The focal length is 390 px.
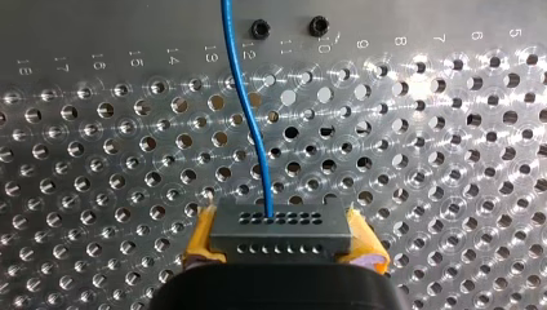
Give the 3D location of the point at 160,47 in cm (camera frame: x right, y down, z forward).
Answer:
(-6.0, -6.3, 20.6)

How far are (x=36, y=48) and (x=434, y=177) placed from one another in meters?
0.227

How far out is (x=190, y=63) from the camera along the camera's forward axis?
208 millimetres

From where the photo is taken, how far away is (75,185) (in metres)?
0.222

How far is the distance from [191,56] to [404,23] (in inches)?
4.45

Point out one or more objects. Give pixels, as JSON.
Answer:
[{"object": "blue cable", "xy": [247, 103]}, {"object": "dark grey connector", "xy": [280, 227]}]

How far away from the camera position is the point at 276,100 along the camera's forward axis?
21.2cm

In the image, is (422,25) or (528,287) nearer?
(422,25)

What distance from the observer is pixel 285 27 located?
0.204 metres

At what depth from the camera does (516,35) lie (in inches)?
8.07

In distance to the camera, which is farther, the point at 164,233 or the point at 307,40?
the point at 164,233

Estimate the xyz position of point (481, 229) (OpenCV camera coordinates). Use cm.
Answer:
(12.1, 3.7, 22.8)

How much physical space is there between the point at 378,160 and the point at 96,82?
16.0 cm

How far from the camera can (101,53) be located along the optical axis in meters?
0.206

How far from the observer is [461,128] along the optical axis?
0.216 meters

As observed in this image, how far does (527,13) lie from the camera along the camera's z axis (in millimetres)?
203

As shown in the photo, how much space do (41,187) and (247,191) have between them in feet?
0.382
